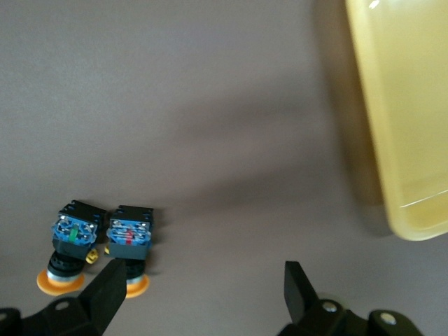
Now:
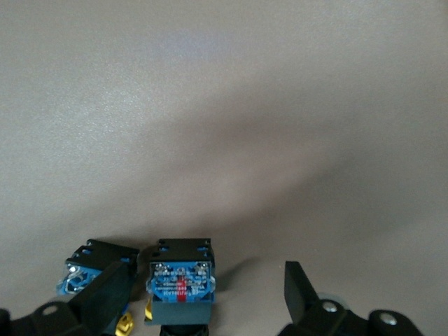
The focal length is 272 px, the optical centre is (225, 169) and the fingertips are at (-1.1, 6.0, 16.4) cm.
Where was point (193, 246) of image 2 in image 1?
[140, 212]
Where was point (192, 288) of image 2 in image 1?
[135, 237]
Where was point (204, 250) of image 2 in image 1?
[147, 215]
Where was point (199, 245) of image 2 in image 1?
[144, 212]
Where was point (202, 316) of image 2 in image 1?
[141, 254]
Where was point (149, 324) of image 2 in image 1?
[107, 256]
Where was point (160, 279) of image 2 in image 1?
[116, 229]
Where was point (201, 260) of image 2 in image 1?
[143, 221]
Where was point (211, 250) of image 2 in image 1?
[151, 215]
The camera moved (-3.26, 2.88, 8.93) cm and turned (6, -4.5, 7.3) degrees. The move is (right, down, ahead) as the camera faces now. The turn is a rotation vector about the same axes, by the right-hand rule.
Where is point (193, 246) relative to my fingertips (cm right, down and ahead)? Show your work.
Same point in image 1: (140, 212)
Lens distortion: small
Without the rotation = (140, 212) rotated by (-6, 4.5, -7.3) degrees = (169, 250)
Disparity in x = 169 - 193 = -24 px
Pixels from centre = 169 - 225 = -56 px
Depth = (focal length · move right - pixels from centre · move ahead) / disparity = (272 · (-3.26) - (-56) · 8.93) / (-24) = (-886.72 - (-500.08)) / (-24) = -386.64 / (-24) = 16.1 cm
Right of the camera = (x - centre x) · depth / focal length = (193 - 225) · 16.1 / 272 = -1.9 cm
Down from the camera = (y - centre y) · depth / focal length = (246 - 169) · 16.1 / 272 = 4.6 cm
From the fingertips = (right, down, depth) - fingertips = (-1.9, 4.6, 16.1) - (-1.1, 6.0, 16.4) = (-0.8, -1.4, -0.3) cm
Between the fingers? maybe
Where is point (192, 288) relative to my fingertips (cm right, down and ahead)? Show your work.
Same point in image 1: (135, 237)
Lens distortion: small
Without the rotation = (135, 237) rotated by (-6, 4.5, -7.3) degrees = (167, 276)
Disparity in x = 167 - 192 = -25 px
Pixels from centre = 167 - 225 = -58 px
Depth = (focal length · move right - pixels from centre · move ahead) / disparity = (272 · (-3.26) - (-58) · 8.93) / (-25) = (-886.72 - (-517.94)) / (-25) = -368.78 / (-25) = 14.8 cm
Right of the camera = (x - centre x) · depth / focal length = (192 - 225) · 14.8 / 272 = -1.8 cm
Down from the camera = (y - centre y) · depth / focal length = (288 - 169) · 14.8 / 272 = 6.5 cm
From the fingertips = (right, down, depth) - fingertips = (-1.8, 6.5, 14.8) - (-1.1, 6.0, 16.4) = (-0.7, 0.5, -1.6) cm
Between the fingers? yes
